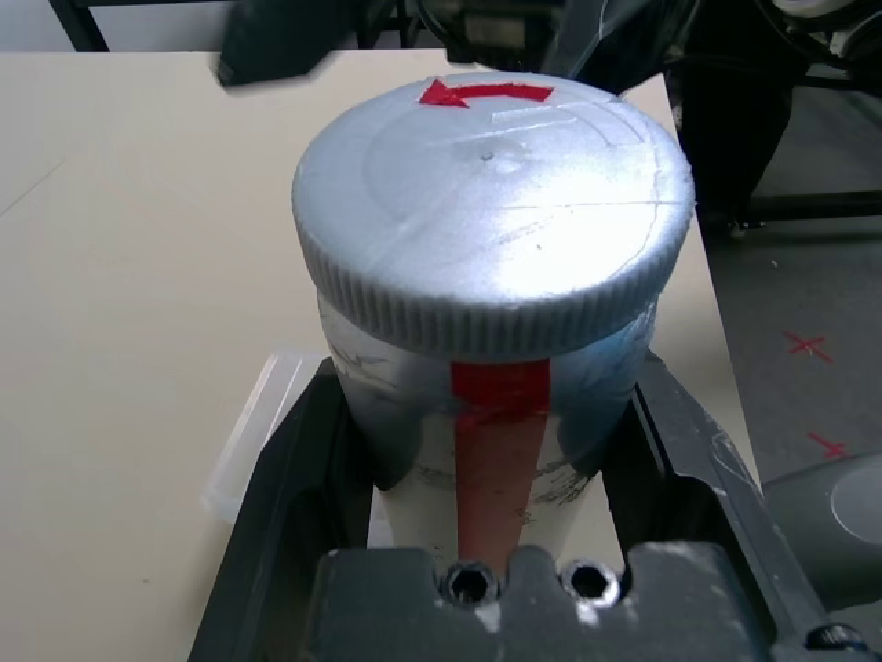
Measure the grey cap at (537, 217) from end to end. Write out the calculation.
Physical size ≈ 4.9 cm
Opposite edges: (295, 217), (689, 217)
Size in the image = 689 − 295 = 394 px
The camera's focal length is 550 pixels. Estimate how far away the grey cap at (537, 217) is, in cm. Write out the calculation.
Distance from the camera = focal length × physical size / size in the image = 550 × 4.9 / 394 = 6.8 cm
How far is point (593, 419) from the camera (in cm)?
8.2
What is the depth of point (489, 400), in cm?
7.2
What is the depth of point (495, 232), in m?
0.067
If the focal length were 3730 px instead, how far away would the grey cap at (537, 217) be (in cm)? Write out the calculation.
Distance from the camera = focal length × physical size / size in the image = 3730 × 4.9 / 394 = 46.4 cm
